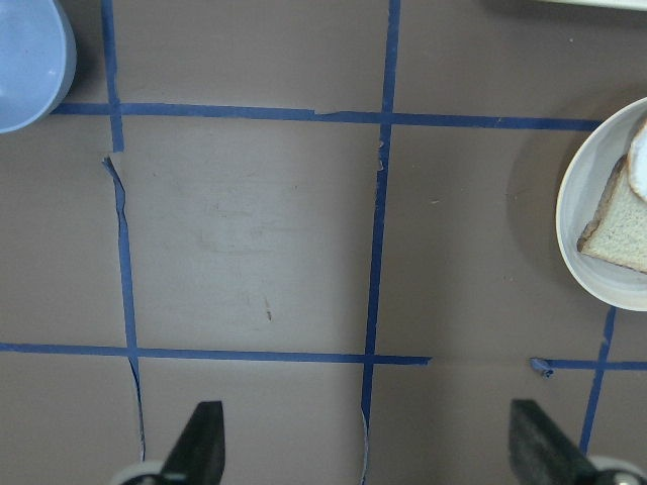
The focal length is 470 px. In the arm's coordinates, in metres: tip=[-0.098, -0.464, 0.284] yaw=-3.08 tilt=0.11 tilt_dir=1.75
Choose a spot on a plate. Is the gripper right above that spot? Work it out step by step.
Plate: pixel (621, 287)
Spot straight below the gripper: (337, 238)
Error right in the image ≈ 0.271 m
Error up in the image ≈ -0.053 m
Image right, in the arm's axes = (cos(yaw), sin(yaw)) = (cos(-3.08), sin(-3.08)) = (-0.998, -0.062)
Image up, in the arm's axes = (-sin(yaw), cos(yaw)) = (0.062, -0.998)
Move = error right · image right + error up · image up = 0.271 · (-0.998, -0.062) + (-0.053) · (0.062, -0.998) = (-0.274, 0.036) m
Target = tip + move = (-0.098, -0.464) + (-0.274, 0.036) = (-0.372, -0.428) m
Length of the move = √((-0.274)² + 0.036²) = 0.276 m
Lined up (within 0.02 m)? 0.276 ≥ 0.02, so no
